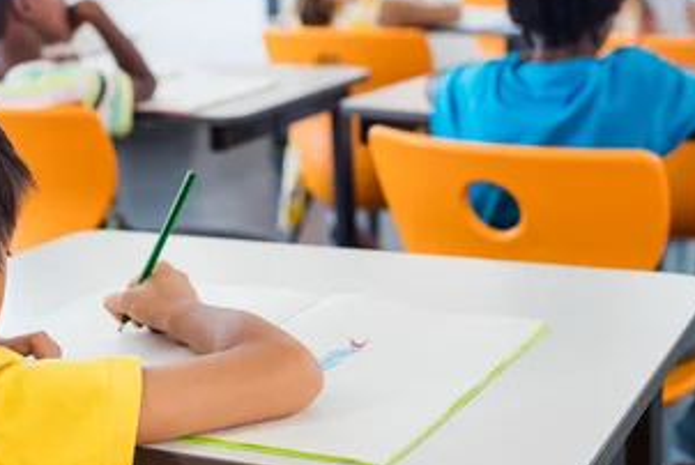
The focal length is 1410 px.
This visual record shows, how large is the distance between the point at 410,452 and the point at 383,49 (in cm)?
244

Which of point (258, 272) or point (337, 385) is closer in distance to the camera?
point (337, 385)

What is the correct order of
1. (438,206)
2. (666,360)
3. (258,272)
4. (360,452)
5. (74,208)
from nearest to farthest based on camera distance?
(360,452)
(666,360)
(258,272)
(438,206)
(74,208)

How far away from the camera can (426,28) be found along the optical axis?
12.6 feet

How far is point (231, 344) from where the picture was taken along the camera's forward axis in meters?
1.17

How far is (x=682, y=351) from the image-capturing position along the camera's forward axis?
50.6 inches

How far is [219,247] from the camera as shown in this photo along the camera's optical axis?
5.55 ft

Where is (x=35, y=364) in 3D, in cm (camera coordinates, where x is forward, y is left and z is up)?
(99, 22, -9)

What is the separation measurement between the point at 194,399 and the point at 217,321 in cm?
16

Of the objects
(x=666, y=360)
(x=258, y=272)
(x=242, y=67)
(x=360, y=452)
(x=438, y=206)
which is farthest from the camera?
(x=242, y=67)

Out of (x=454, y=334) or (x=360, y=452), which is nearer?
(x=360, y=452)

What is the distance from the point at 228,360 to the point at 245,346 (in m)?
0.03

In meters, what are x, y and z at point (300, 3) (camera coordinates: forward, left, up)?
(3.79, 0.13, 0.61)

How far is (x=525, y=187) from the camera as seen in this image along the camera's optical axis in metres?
1.81

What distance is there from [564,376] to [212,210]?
3.77 meters

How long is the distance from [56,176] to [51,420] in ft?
4.89

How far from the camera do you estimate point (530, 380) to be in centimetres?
118

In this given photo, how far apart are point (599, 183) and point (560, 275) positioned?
29 cm

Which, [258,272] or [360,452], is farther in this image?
[258,272]

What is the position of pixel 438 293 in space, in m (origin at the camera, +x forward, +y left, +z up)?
(1.46, -0.09, -0.06)

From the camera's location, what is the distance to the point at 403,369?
120 cm

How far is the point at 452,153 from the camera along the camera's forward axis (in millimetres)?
1809

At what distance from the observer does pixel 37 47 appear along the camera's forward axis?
2.78 meters
